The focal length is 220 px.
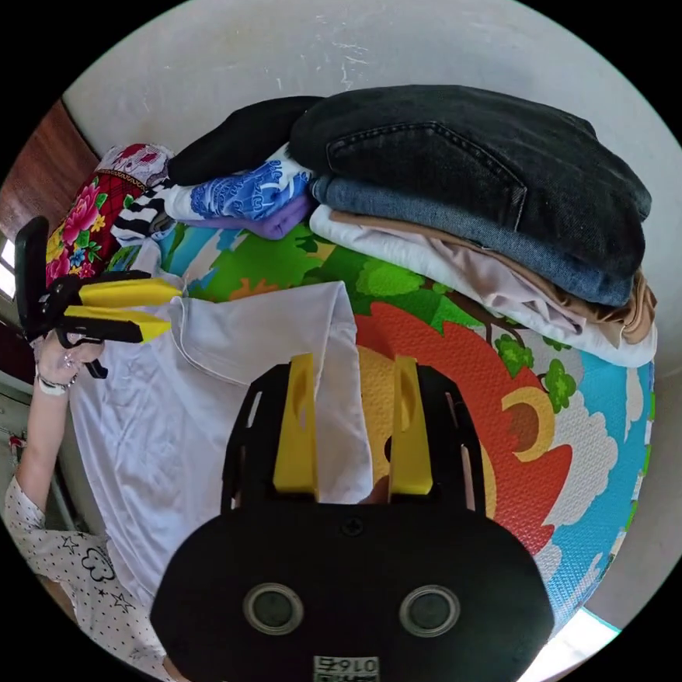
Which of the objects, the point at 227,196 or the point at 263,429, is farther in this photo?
the point at 227,196

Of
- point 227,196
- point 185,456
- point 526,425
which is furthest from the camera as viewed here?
point 227,196

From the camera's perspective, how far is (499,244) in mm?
161

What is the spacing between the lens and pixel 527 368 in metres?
0.187

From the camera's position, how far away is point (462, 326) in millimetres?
224

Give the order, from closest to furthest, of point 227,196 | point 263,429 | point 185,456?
point 263,429 → point 185,456 → point 227,196

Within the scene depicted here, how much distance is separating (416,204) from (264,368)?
0.235m

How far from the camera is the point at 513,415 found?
170 mm

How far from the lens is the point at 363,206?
0.759ft

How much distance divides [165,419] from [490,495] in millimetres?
398

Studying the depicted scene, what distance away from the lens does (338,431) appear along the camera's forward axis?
18.8 centimetres

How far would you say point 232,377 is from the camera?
23.5 cm

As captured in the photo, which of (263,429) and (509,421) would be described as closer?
(263,429)

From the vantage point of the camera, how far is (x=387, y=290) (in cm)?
26.0

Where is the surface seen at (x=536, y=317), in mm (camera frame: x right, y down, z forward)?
(208, -30, 177)

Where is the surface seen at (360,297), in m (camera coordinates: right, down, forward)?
(0.024, -0.054, 0.263)

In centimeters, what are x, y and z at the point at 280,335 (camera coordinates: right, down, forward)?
(-6.9, -0.6, 24.4)

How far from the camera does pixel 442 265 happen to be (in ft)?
0.738

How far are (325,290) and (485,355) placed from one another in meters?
0.196

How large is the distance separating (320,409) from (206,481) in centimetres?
16.6

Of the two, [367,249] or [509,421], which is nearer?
[509,421]

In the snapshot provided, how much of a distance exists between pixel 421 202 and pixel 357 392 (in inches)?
7.80

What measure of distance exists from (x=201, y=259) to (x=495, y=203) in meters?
0.468
